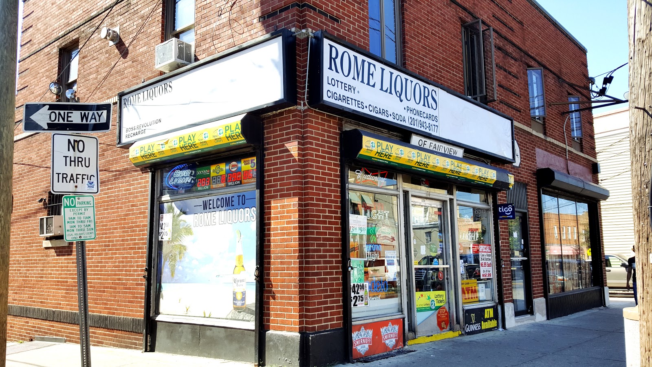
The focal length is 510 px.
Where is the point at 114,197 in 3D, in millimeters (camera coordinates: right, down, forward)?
(-4037, 269, 9734)

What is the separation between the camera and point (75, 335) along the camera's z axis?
10070 millimetres

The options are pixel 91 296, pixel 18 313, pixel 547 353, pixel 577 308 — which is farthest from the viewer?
pixel 577 308

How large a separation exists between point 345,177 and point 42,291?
7.92 metres

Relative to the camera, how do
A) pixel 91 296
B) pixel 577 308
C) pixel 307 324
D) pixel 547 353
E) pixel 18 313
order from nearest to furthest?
pixel 307 324
pixel 547 353
pixel 91 296
pixel 18 313
pixel 577 308

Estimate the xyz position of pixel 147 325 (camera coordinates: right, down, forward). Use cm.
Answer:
(-296, 235, 845)

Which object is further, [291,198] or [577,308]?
[577,308]

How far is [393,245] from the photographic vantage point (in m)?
8.32

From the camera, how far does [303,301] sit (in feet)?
21.7

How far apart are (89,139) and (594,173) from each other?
16.0 m

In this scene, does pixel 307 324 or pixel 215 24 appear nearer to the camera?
pixel 307 324

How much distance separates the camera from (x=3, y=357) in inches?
208

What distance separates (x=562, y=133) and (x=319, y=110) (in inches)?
410

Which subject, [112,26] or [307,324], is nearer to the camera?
[307,324]

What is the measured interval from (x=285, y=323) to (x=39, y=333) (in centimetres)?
742

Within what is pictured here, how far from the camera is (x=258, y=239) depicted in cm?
707

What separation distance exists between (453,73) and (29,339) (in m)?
10.9

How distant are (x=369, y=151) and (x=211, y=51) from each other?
306 cm

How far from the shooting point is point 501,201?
447 inches

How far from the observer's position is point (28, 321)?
11.5m

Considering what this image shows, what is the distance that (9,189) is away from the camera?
18.1 ft

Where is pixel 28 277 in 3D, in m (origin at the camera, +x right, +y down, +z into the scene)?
(-6.81, 2.16, 11.66)

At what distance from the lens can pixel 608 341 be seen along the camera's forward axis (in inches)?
360
